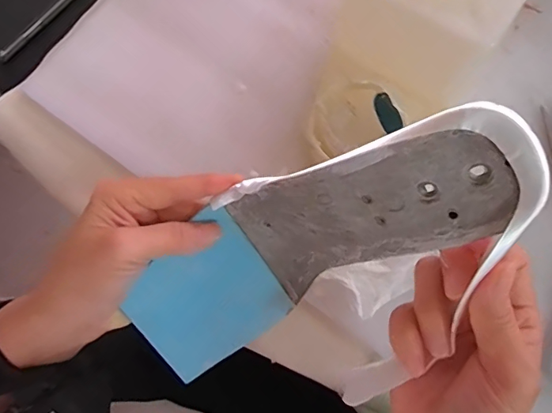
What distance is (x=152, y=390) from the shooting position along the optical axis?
369mm

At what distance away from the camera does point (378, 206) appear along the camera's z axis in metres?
0.201

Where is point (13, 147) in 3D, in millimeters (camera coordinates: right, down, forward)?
(-210, -49, 383)

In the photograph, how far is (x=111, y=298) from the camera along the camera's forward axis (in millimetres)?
263

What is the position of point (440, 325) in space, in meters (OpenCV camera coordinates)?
(0.077, 0.056, 0.209)

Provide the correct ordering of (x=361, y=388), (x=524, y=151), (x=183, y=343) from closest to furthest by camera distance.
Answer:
(x=524, y=151) < (x=361, y=388) < (x=183, y=343)

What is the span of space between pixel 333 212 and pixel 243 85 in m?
0.184

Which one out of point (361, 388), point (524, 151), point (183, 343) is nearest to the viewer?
point (524, 151)

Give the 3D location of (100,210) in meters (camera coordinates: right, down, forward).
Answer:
(-0.099, 0.002, 0.266)

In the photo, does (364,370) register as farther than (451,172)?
Yes

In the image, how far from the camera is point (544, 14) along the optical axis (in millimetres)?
347

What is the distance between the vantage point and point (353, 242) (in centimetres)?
22.2

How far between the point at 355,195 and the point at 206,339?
0.511 ft

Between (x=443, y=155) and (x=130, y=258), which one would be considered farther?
(x=130, y=258)

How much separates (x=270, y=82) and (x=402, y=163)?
0.682 ft

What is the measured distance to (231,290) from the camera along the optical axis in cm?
29.6

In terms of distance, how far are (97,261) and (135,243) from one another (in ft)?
0.068

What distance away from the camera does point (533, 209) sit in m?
0.166

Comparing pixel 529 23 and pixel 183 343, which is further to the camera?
pixel 529 23

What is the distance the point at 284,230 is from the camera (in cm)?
26.9

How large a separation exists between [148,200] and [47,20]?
0.231 metres

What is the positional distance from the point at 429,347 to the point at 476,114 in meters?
0.116

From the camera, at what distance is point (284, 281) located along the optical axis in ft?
0.955
